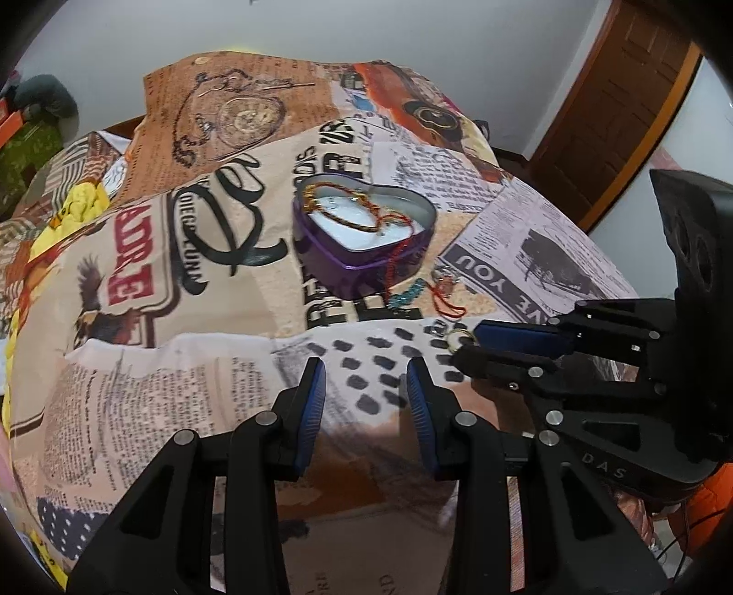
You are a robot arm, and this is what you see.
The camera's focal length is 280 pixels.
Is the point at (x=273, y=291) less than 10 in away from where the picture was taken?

yep

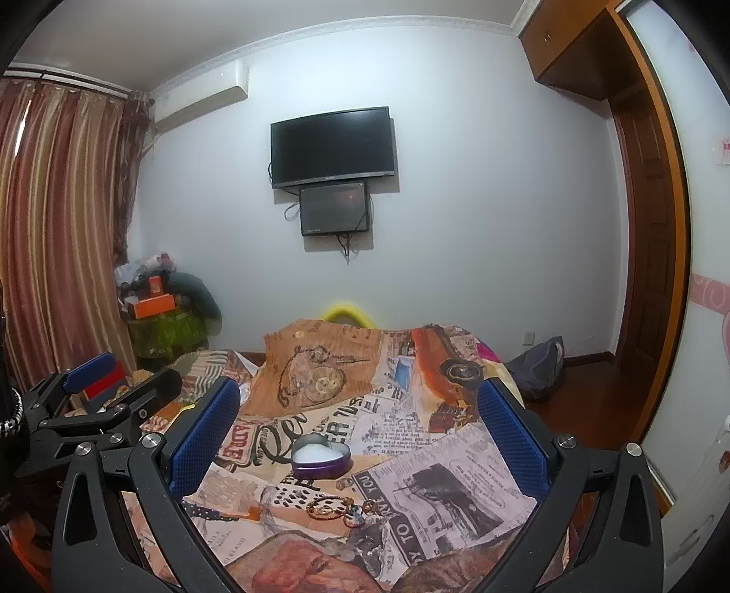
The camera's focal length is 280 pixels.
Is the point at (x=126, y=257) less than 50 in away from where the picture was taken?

nope

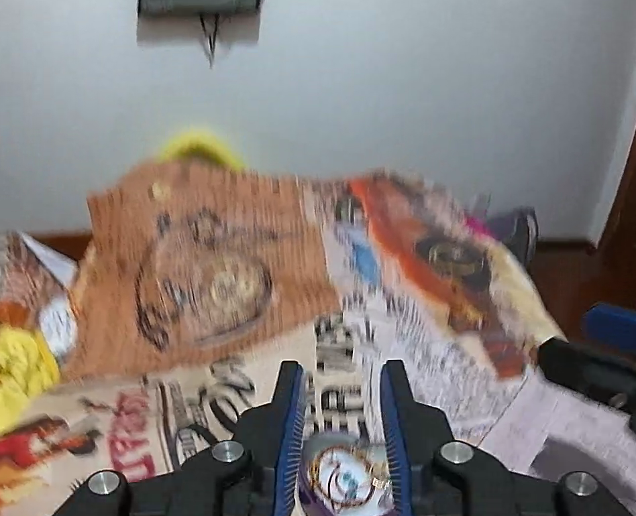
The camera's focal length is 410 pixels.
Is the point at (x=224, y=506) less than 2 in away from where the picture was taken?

nope

